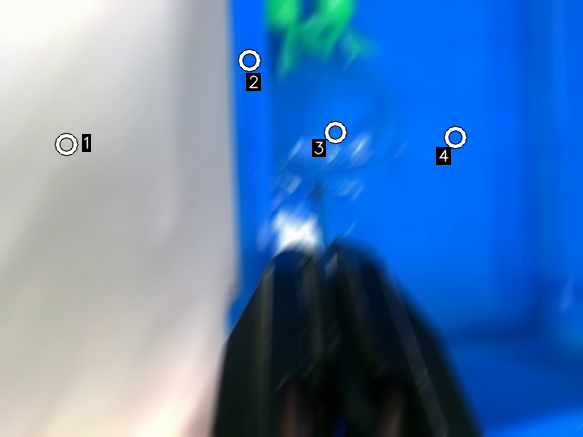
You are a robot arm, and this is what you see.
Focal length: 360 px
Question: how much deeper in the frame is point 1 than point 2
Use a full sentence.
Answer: Along the optical axis, point 1 lies beyond point 2 by 1.9 inches.

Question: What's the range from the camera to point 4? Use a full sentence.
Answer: From where the picture was taken, point 4 is about 7.1 inches away.

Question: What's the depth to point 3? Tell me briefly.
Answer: Looking through the camera, point 3 is about 6.0 inches away.

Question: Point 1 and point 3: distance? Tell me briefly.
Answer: The distance from point 1 to point 3 is 4.7 inches.

